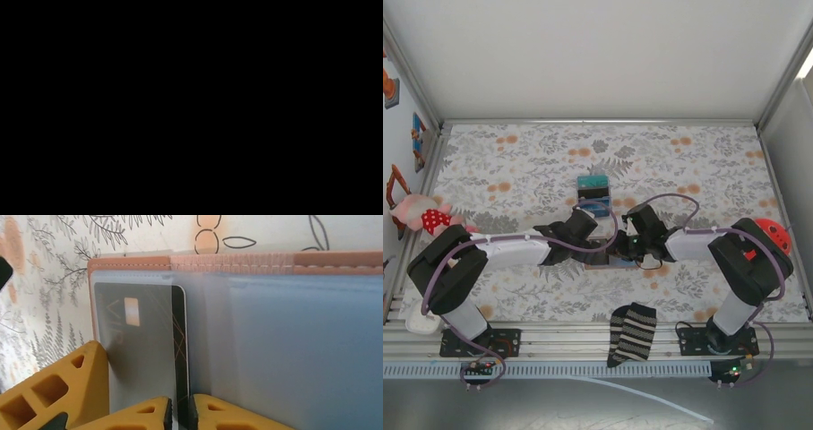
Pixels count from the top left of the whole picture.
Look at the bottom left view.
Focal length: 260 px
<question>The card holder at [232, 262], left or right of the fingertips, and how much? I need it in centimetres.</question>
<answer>1.4cm right</answer>
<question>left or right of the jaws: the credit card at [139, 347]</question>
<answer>Left</answer>
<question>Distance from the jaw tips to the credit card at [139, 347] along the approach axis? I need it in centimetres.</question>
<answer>About 2.0cm</answer>
